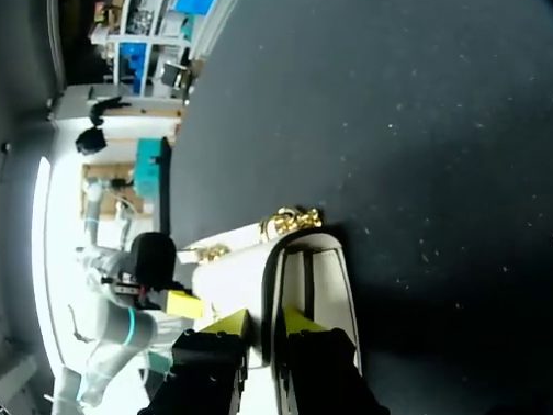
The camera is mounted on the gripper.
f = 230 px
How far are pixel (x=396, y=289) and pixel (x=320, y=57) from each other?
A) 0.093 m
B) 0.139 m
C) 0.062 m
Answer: B
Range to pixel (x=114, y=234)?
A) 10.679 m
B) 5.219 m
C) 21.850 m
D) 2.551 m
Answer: D
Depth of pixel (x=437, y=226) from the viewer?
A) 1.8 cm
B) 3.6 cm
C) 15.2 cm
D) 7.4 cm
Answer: D
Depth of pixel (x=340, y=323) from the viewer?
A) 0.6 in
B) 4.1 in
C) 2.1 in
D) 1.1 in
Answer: B
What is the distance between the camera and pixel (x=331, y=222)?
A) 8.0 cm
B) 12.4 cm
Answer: B
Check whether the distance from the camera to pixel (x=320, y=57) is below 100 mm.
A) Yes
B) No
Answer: B
